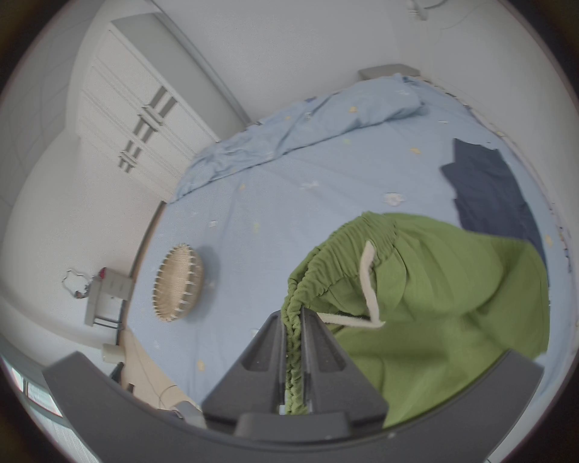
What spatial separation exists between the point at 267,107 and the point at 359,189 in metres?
1.496

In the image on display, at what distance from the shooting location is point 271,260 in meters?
0.380

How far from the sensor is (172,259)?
0.531m

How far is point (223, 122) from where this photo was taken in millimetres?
1149

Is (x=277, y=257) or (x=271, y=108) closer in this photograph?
(x=277, y=257)

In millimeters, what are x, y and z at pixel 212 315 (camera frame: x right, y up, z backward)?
(-214, -235, -379)

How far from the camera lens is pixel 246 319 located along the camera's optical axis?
13.10 inches

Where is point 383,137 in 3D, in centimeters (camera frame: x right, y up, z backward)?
(30.3, 30.0, -40.4)

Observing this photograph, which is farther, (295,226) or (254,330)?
(295,226)

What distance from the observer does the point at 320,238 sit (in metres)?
0.350

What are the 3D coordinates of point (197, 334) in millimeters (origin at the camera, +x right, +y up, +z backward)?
(-267, -303, -369)

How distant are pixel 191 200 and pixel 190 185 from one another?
0.436ft

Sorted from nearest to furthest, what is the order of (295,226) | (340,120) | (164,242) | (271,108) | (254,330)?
(254,330) → (295,226) → (340,120) → (164,242) → (271,108)

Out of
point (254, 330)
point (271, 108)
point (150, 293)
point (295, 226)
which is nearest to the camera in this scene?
point (254, 330)

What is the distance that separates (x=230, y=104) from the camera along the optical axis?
1.229m

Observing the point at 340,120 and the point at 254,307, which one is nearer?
the point at 254,307

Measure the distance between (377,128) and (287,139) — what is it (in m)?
0.339

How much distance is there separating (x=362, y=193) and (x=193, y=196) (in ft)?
2.981

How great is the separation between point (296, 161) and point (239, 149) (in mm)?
338

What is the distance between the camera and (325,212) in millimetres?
374

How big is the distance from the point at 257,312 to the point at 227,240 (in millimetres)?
256

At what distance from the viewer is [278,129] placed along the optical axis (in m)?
0.613

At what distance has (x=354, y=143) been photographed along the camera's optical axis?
1.467 ft
